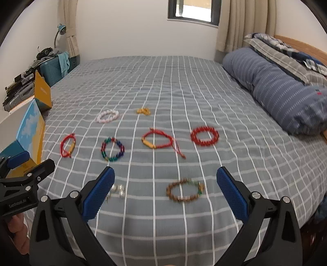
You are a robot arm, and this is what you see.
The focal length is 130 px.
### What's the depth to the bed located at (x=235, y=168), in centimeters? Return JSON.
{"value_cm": 25}

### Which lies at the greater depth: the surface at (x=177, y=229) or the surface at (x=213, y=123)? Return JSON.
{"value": "surface at (x=213, y=123)"}

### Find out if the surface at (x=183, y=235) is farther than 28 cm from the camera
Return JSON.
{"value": false}

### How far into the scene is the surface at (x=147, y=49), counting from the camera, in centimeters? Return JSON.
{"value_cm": 100}

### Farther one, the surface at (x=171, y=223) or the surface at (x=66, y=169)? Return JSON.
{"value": "surface at (x=66, y=169)"}

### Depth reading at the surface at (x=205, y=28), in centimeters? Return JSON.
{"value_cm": 83}

